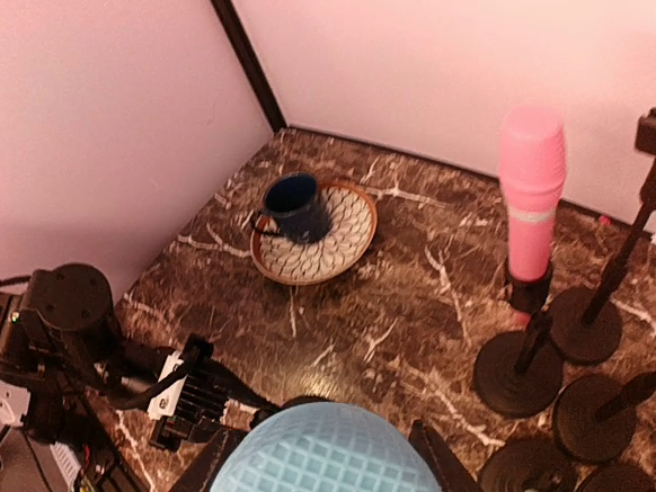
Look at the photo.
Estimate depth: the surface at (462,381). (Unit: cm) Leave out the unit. 42.9
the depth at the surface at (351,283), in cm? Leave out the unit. 56.4
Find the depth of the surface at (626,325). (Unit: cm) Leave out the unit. 39.4
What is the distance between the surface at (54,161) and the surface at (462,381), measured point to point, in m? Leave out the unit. 0.717
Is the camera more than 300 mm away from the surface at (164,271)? Yes.
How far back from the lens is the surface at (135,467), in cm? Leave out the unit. 45.8
